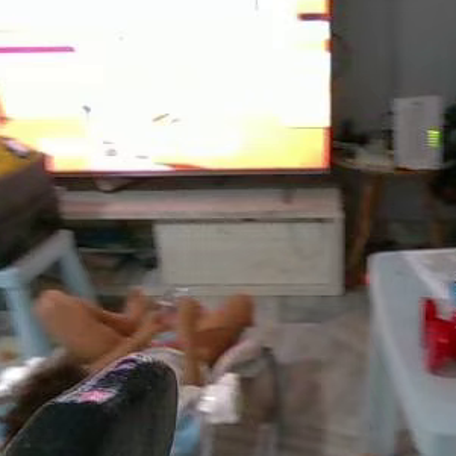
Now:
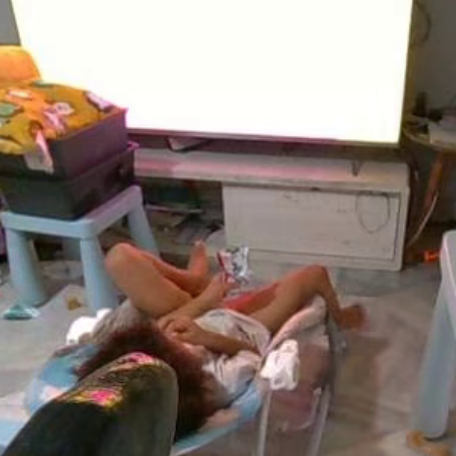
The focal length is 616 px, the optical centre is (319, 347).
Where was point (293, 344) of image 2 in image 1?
[232, 377]
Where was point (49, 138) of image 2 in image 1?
out of view
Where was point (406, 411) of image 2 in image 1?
[355, 435]
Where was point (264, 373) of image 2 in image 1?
[204, 407]
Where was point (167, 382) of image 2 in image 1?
on the gripper
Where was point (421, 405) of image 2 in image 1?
[368, 428]
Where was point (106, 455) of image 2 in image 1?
on the gripper
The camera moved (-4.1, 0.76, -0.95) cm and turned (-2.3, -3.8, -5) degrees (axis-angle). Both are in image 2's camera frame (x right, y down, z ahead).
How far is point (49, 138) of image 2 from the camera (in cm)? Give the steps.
Same point in image 1: out of view, so can't triangulate
Depth ≈ 137.8 cm
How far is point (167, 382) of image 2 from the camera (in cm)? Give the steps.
Same point in image 1: it moves with the camera, so can't triangulate
Depth ≈ 9.9 cm
